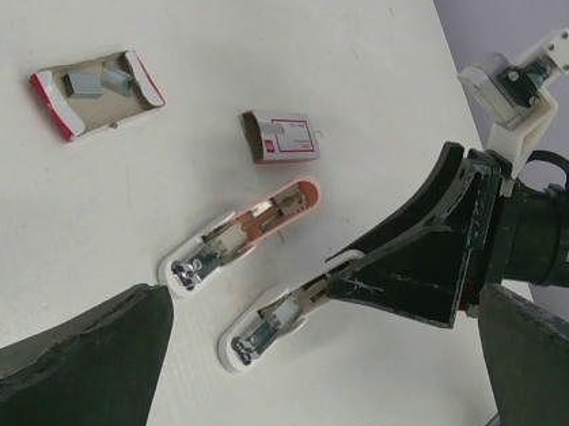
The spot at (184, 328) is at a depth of 31cm.
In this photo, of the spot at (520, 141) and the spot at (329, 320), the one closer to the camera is the spot at (520, 141).
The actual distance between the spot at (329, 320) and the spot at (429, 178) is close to 13cm.
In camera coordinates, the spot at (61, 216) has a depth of 28cm.
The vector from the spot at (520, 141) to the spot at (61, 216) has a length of 25cm.
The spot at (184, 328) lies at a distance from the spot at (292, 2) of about 34cm.
